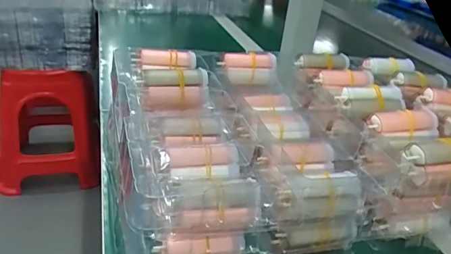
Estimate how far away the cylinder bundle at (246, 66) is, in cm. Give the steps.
Edges: (216, 63), (276, 63)
Real span: about 7.1 cm
Span in the image = 276 - 216 = 60 px
Focal length: about 410 px
Depth = focal length * real span / span in the image = 410 * 7.1 / 60 = 48.5 cm
